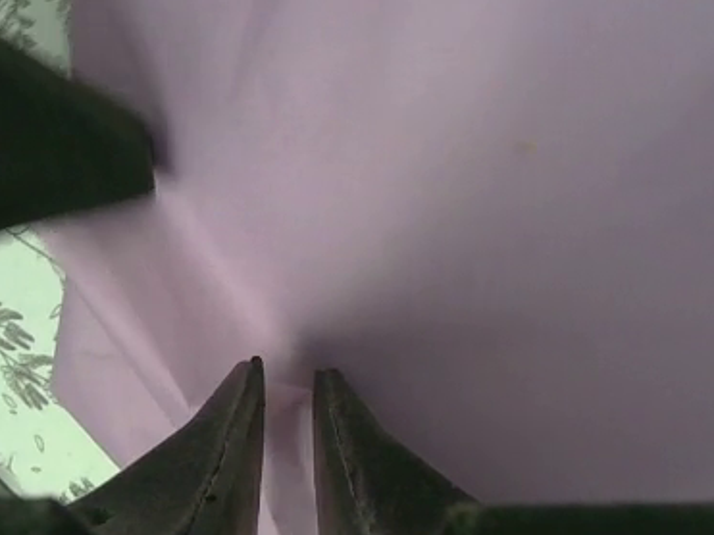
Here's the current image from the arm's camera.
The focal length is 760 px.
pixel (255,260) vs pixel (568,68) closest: pixel (568,68)
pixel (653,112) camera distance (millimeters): 126
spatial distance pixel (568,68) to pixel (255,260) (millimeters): 75
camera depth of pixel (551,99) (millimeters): 133
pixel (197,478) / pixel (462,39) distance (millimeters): 91
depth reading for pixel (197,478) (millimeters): 87
